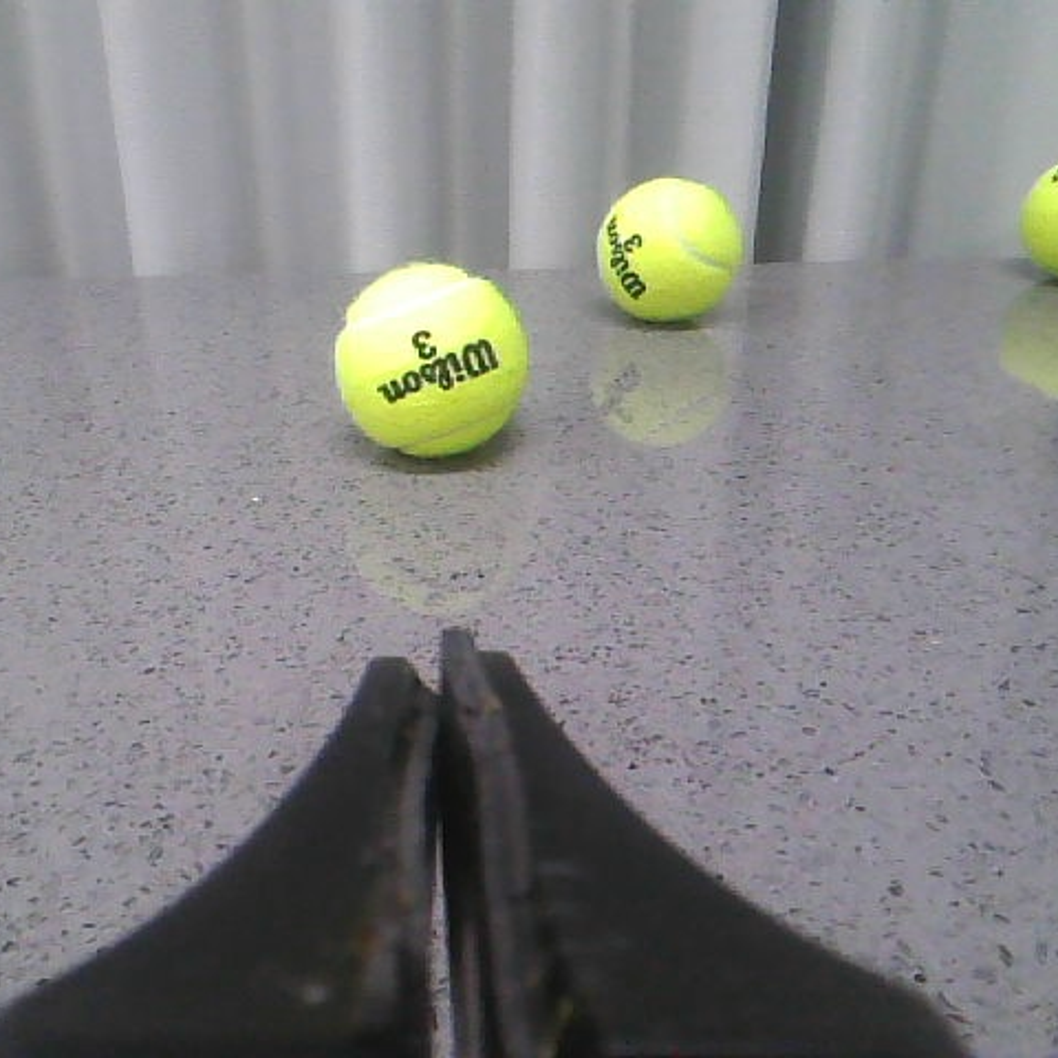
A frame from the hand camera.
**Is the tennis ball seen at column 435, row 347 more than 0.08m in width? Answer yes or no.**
no

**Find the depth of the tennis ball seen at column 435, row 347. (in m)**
0.338m

